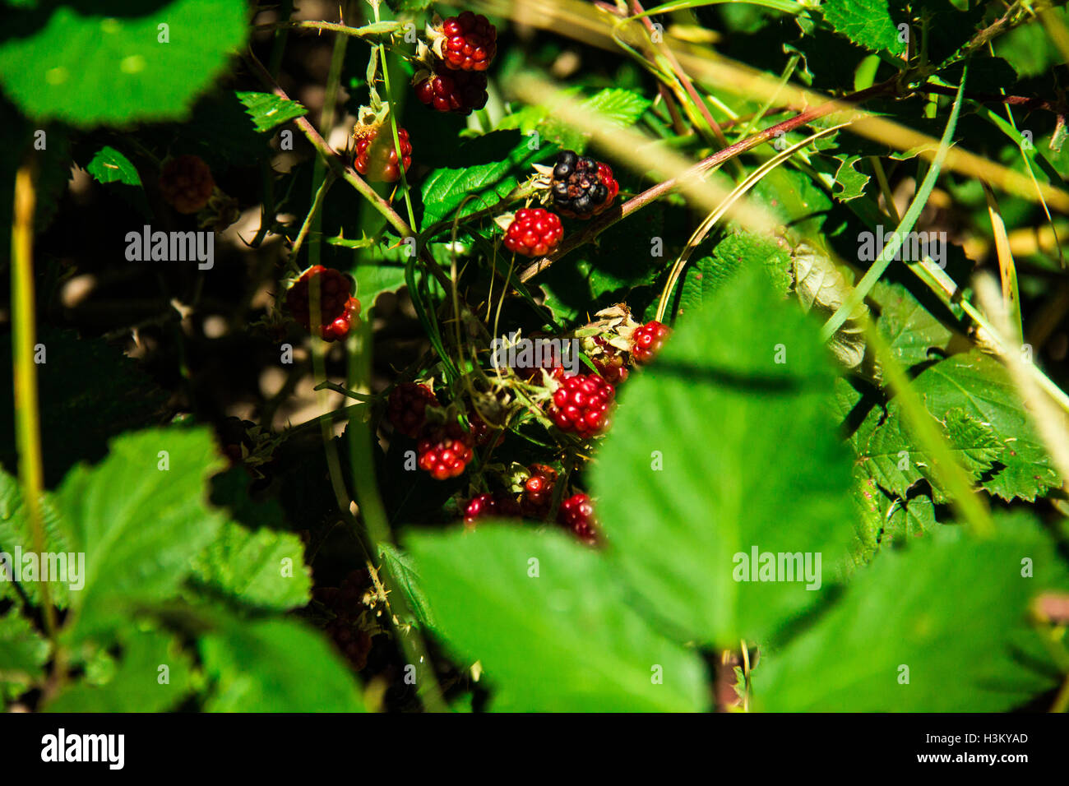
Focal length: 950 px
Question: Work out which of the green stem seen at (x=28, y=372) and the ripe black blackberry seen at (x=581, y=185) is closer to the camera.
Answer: green stem

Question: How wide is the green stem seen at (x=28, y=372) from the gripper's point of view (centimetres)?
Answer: 0.4

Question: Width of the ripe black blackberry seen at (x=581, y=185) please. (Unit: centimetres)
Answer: 1.5

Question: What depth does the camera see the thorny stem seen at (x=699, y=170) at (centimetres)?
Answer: 24.1

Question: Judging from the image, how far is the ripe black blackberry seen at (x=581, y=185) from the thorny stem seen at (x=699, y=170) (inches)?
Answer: 1.5

